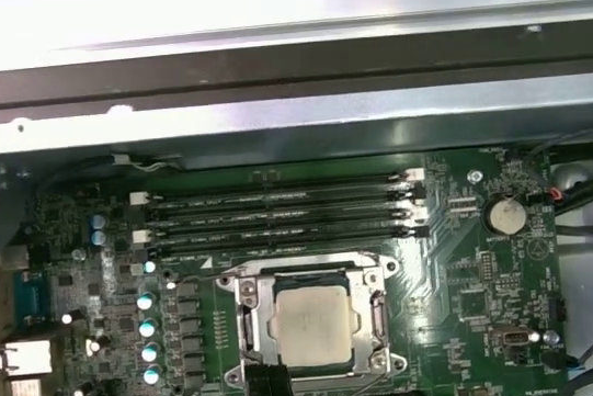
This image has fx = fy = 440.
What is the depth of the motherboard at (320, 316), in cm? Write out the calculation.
Actual span ≈ 30.1 cm
Edge pixels: (17, 329), (564, 307)
Span in pixels = √((564 - 17)² + (329 - 307)²) = 547 px
Depth = focal length × actual span / span in pixels = 440 × 30.1 / 547 = 24.2 cm
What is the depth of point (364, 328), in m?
0.24
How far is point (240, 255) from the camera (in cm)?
24.6
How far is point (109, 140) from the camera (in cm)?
9.8
